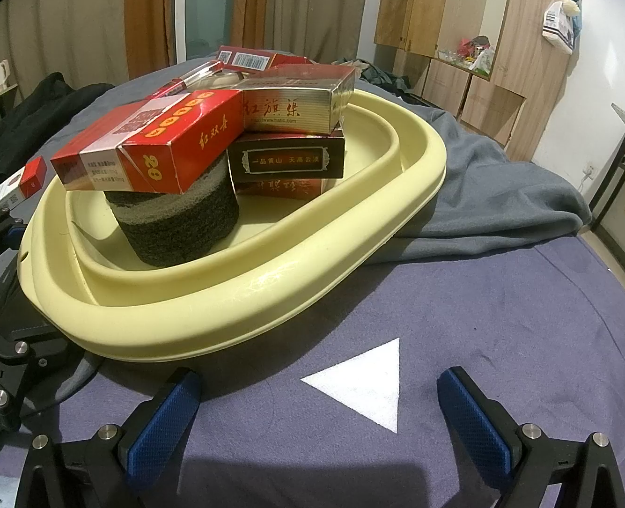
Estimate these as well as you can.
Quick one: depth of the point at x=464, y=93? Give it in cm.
Around 124.9 cm
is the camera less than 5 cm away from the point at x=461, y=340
No
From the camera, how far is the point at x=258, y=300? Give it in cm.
Around 7.8 cm
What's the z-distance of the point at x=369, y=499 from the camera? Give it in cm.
Around 7.1 cm
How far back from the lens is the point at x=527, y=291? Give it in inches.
Around 4.9 in
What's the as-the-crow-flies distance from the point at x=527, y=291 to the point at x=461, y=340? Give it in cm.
Around 5.7 cm
